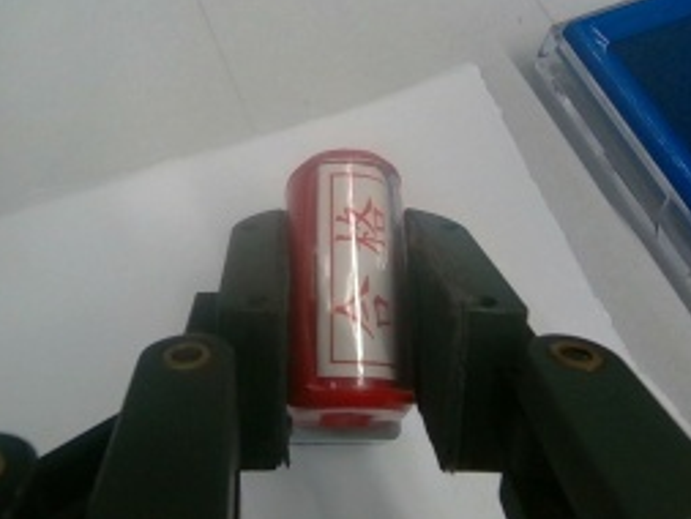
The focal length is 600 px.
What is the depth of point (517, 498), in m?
0.071
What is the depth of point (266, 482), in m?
0.121
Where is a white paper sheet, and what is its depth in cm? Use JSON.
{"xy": [61, 282], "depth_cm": 13.7}
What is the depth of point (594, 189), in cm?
14.7
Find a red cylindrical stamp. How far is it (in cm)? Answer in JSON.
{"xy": [350, 397], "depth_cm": 8.2}
